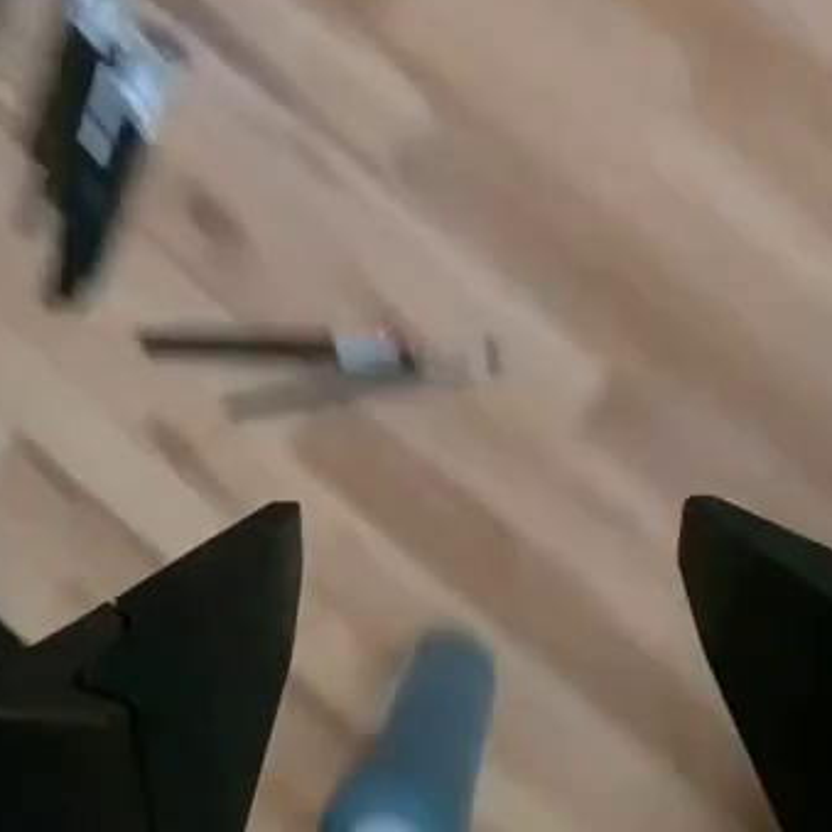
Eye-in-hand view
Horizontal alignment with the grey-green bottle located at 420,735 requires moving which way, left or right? left
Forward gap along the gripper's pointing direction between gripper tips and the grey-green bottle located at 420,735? 13.4 centimetres
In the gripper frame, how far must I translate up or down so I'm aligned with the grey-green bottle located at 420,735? down: 16.5 centimetres
